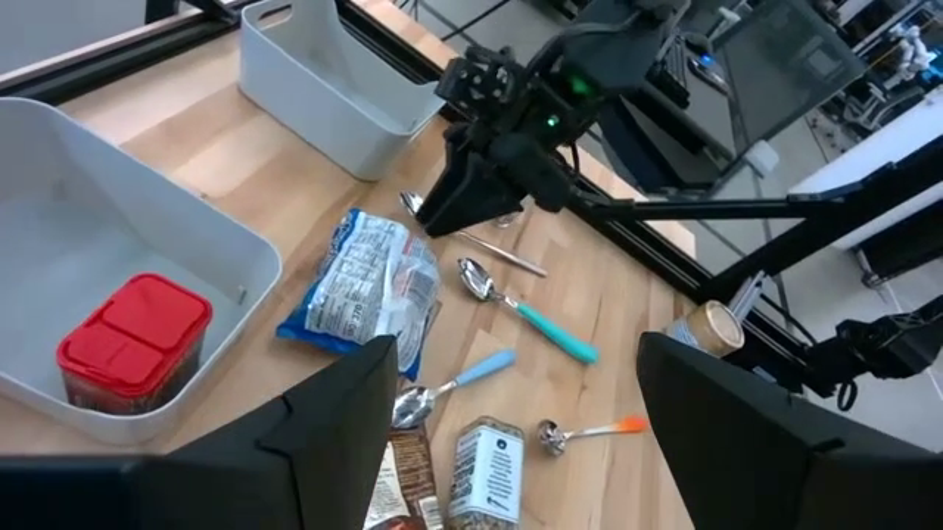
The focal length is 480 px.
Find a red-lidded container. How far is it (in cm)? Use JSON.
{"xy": [128, 354], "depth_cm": 24.3}
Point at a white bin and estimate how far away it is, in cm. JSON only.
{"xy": [318, 81], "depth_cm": 44.9}
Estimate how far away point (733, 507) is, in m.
0.074
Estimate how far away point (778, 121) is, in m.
1.742
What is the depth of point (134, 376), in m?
0.238
